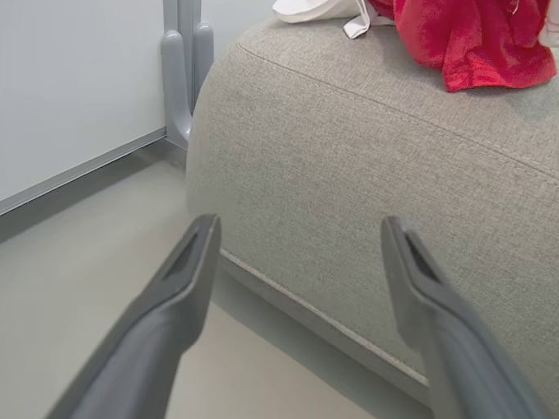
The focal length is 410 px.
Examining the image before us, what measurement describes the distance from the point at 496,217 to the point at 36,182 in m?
0.555

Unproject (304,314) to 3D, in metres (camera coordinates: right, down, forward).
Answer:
(0.027, 0.110, 0.418)

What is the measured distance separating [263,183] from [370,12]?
0.177 metres

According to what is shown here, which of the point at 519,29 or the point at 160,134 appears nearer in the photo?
the point at 519,29

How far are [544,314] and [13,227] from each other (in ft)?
2.126

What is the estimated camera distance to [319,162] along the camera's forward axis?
12.62 inches

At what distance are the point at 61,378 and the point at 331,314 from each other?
299 mm

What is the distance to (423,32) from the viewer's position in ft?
0.929

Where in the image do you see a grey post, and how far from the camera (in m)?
[180, 48], 0.629 m

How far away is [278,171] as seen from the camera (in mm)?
344

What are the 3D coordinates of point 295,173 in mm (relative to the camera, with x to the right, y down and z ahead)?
(14, -31, 335)

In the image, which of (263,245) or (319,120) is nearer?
(319,120)

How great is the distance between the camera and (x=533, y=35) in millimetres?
270

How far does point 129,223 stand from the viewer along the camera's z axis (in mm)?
619

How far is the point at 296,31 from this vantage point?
360mm

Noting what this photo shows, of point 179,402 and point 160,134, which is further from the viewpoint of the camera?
point 160,134

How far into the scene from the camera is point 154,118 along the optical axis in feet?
2.214

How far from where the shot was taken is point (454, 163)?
27.7 cm
